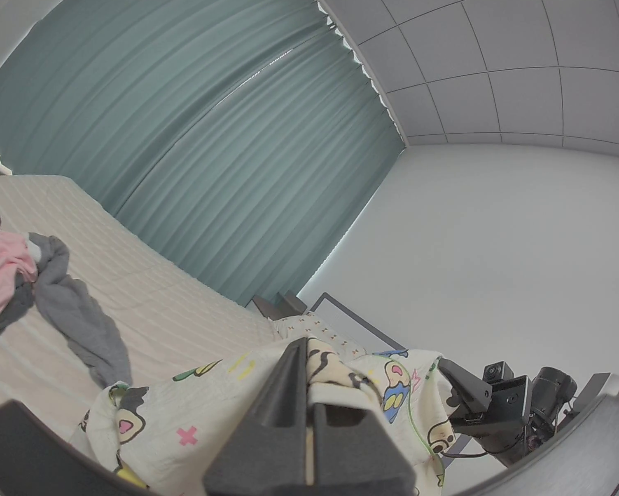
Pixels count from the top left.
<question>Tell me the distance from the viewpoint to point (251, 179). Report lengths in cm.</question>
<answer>~155.7 centimeters</answer>
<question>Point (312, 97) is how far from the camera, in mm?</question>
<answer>~1596 millimeters</answer>
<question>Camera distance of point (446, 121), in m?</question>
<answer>~1.733 meters</answer>
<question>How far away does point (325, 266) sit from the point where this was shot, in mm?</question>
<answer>~2104 millimeters</answer>
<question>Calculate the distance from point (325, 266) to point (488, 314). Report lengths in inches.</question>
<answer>~56.5 inches</answer>
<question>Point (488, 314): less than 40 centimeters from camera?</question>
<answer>No</answer>
